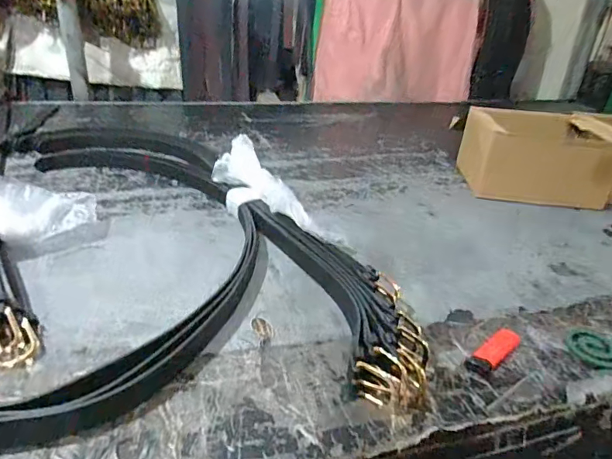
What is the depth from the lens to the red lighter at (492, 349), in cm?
47.9
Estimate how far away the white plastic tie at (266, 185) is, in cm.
70.8
